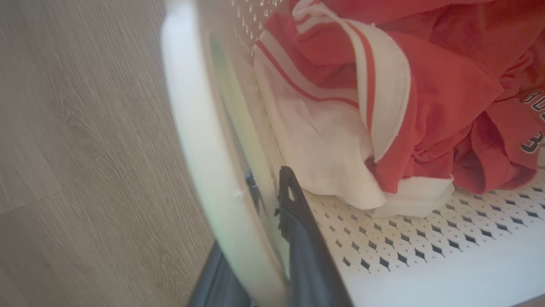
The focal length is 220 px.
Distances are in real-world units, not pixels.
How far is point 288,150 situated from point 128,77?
277 millimetres

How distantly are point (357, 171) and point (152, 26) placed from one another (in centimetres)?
32.3

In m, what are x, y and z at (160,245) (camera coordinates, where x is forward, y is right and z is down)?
(0.369, -0.187, 0.153)

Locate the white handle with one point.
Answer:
[202, 138]

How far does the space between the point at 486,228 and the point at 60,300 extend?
0.628 meters

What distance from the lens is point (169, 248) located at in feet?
1.220

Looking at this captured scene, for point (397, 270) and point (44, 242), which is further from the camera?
point (44, 242)

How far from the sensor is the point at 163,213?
14.02 inches

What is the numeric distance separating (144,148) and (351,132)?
0.309 m

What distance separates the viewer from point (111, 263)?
0.372 metres

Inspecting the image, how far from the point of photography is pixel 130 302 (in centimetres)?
39.4

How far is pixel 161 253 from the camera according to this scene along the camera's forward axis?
0.373 metres

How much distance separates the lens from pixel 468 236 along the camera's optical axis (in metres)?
0.149

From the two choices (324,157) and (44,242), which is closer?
(324,157)

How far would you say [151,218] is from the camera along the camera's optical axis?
0.356m

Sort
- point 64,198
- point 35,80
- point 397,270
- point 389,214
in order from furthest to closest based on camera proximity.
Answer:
1. point 64,198
2. point 35,80
3. point 389,214
4. point 397,270

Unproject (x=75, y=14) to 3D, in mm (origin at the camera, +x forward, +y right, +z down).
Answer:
(278, -267, -187)

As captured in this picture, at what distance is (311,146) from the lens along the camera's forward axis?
0.157m
